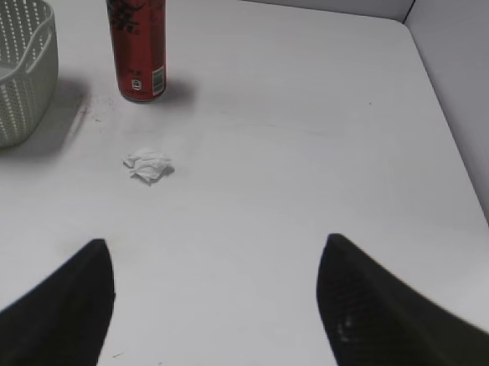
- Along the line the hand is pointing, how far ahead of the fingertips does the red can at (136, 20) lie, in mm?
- approximately 320 millimeters
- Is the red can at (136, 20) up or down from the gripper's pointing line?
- up
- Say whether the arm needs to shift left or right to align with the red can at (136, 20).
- left
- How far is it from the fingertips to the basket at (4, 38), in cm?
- approximately 44.5 centimeters
